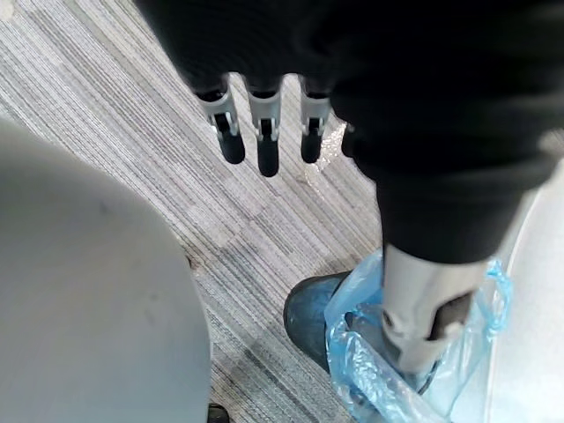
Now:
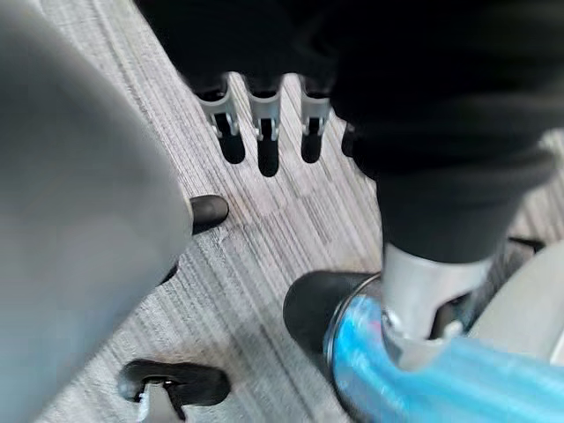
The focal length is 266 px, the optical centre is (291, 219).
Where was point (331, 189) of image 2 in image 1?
[282, 202]
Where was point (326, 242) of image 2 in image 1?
[289, 254]
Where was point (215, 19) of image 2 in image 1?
on the gripper
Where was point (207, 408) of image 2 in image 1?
out of view
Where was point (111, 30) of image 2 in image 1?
[27, 112]
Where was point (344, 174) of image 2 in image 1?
[290, 185]
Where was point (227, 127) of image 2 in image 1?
on the gripper
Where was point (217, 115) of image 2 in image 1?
on the gripper
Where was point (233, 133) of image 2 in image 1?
on the gripper
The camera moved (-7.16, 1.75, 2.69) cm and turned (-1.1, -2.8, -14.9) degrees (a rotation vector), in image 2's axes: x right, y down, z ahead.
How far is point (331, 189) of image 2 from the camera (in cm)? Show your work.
Match in image 1: (282, 202)
Lens distortion: small
Corrected for the turn = (282, 202) rotated by (1.1, 2.8, 14.9) degrees = (300, 197)
Parallax in x = 300 − 331 = -31 px
Pixels from centre = 300 − 291 = 9 px
Depth = (focal length × move right − pixels from centre × move ahead) ÷ parallax = (266 × (-7.16) − 9 × 2.69) ÷ (-31) = (-1904.56 − 24.21) ÷ (-31) = -1928.77 ÷ (-31) = 62.2 cm
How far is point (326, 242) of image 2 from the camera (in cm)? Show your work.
Match in image 1: (289, 254)
Lens distortion: small
Corrected for the turn = (289, 254) rotated by (1.1, 2.8, 14.9) degrees = (294, 249)
Parallax in x = 294 − 326 = -32 px
Pixels from centre = 294 − 291 = 3 px
Depth = (focal length × move right − pixels from centre × move ahead) ÷ parallax = (266 × (-7.16) − 3 × 2.69) ÷ (-32) = (-1904.56 − 8.07) ÷ (-32) = -1912.63 ÷ (-32) = 59.8 cm
